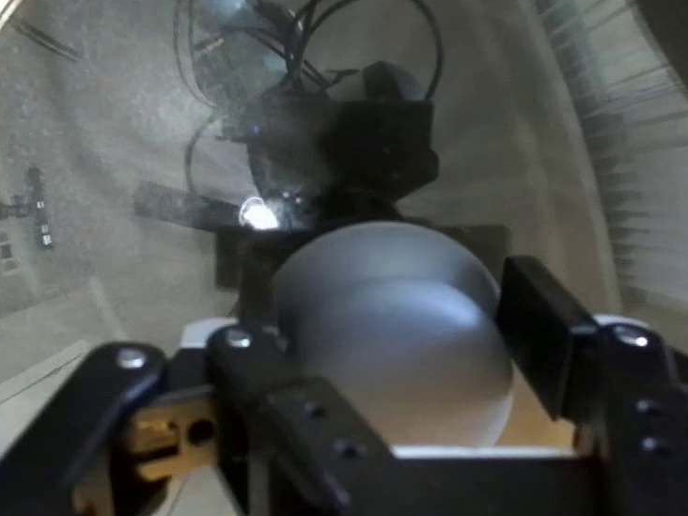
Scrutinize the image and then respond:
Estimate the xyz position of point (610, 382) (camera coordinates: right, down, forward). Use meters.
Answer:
(0.040, 0.019, 0.112)

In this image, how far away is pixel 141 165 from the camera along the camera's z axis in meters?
0.205

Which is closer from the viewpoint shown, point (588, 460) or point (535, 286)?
point (588, 460)

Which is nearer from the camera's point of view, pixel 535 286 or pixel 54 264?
pixel 535 286

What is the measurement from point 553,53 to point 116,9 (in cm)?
12.4

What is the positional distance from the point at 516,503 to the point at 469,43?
0.145 meters

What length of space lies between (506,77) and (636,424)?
132 millimetres

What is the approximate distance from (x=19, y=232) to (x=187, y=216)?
0.174ft

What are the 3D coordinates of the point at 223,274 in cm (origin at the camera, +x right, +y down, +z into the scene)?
(-3.8, 0.5, 21.6)

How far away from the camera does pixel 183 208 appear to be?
21.0 cm

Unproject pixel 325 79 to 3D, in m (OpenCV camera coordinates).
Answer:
(-0.006, -0.052, 0.201)

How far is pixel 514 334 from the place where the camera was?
6.39 inches

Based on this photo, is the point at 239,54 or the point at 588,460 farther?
the point at 239,54

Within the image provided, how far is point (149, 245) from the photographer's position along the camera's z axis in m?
0.213

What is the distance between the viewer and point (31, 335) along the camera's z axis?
214 millimetres

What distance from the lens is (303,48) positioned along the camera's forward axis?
196mm

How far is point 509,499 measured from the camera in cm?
9.2

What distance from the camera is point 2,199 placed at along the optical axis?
0.201 m

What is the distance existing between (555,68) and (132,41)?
122 millimetres

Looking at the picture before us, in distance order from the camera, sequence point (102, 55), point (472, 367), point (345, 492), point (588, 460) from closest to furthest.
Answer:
1. point (345, 492)
2. point (588, 460)
3. point (472, 367)
4. point (102, 55)

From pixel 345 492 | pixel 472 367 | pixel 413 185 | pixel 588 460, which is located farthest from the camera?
pixel 413 185

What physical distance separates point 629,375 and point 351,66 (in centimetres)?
12.1

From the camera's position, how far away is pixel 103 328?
218 mm
